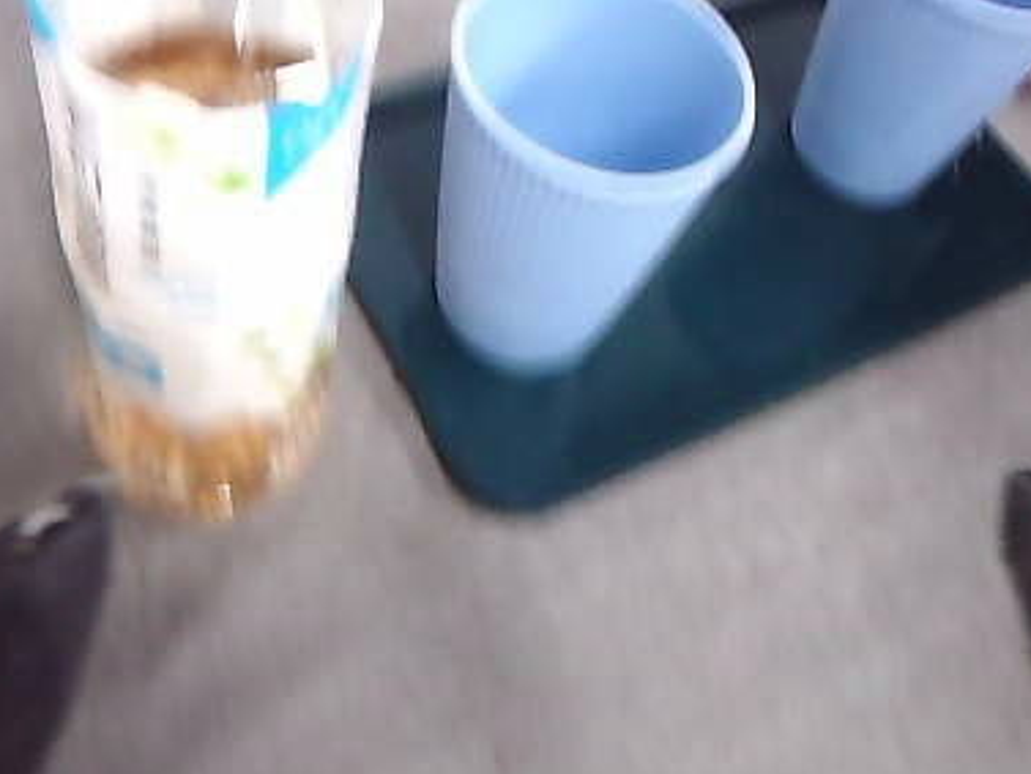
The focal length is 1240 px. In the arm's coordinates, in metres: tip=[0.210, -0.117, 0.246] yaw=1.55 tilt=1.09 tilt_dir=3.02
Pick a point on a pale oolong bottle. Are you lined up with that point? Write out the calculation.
Pale oolong bottle: pixel (198, 135)
Where the gripper would land if it went straight down: below the image
Gap right in the image: about -0.055 m
Gap up in the image: about 0.094 m
Image right, in the arm's axes = (cos(yaw), sin(yaw)) = (cos(1.55), sin(1.55)) = (0.021, 1.000)
Image up, in the arm's axes = (-sin(yaw), cos(yaw)) = (-1.000, 0.021)
Move = gap right * image right + gap up * image up = -0.055 * (0.021, 1.000) + 0.094 * (-1.000, 0.021) = (-0.095, -0.053) m
New position = tip + move = (0.210, -0.117) + (-0.095, -0.053) = (0.115, -0.170) m
Length of the move = sqrt((-0.095)^2 + (-0.053)^2) = 0.109 m
Lined up (within 0.02 m)? 0.109 >= 0.02, so no
